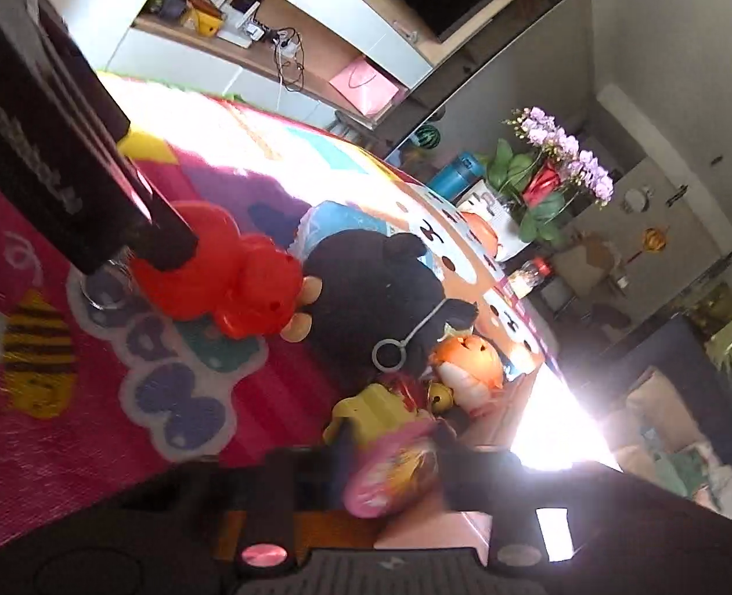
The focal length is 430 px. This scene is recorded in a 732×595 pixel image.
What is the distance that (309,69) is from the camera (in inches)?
86.41

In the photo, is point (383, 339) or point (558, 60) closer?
point (383, 339)

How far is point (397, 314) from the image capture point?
0.221m

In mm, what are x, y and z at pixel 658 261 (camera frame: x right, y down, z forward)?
(3669, -516, 4548)

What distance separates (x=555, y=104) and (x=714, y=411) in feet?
12.856

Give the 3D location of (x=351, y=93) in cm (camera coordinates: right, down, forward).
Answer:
(-9.7, -120.0, 234.0)

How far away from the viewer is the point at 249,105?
17.69 inches

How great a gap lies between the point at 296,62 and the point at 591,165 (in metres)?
1.597

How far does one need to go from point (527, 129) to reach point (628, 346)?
150.1 centimetres

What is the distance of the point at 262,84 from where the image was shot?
1.732 m

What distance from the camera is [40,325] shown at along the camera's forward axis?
0.422ft

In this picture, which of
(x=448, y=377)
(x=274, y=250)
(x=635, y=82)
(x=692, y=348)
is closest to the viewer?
(x=274, y=250)

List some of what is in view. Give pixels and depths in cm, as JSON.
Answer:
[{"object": "orange toy", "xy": [468, 367], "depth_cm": 26.5}]

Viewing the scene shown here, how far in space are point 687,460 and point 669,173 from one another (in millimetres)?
4710

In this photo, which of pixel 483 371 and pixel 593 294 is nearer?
pixel 483 371

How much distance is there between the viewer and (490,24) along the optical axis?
7.543ft

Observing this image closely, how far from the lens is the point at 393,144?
289.0cm

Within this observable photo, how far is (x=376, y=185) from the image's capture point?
1.676ft
